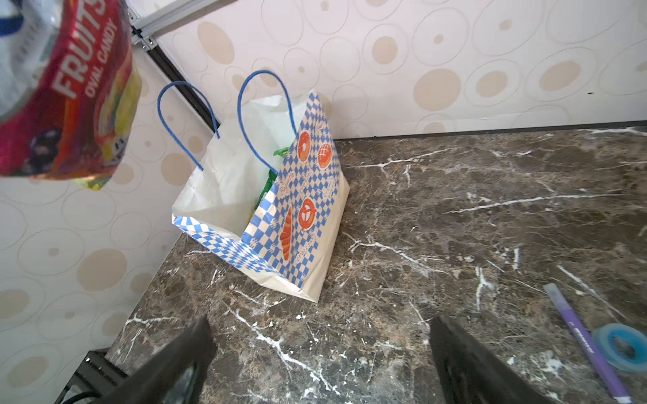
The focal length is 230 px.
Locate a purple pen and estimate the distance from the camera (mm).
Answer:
[584, 345], 305 mm

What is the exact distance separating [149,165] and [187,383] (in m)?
0.810

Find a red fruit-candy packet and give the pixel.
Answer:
(69, 87)

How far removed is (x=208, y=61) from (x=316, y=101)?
0.496 metres

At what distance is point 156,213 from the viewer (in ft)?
2.401

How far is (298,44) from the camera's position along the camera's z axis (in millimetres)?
567

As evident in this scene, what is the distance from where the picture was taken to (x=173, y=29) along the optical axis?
633 mm

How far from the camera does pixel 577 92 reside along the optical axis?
466mm

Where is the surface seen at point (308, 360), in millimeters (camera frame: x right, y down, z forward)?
(-25, 275, 415)

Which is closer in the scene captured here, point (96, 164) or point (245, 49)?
point (96, 164)

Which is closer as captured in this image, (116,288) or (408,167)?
(408,167)

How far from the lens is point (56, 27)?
9.2cm

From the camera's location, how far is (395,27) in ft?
1.572

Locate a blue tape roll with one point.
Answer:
(621, 345)

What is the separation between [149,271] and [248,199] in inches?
19.73

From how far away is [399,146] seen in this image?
624 mm

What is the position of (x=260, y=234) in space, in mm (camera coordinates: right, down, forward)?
(-76, 40, 280)

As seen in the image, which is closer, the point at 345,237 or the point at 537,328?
the point at 537,328

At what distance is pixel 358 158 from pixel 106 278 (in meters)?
0.769

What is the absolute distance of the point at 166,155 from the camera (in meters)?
0.750

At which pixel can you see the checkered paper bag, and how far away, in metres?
(304,209), 0.392 metres
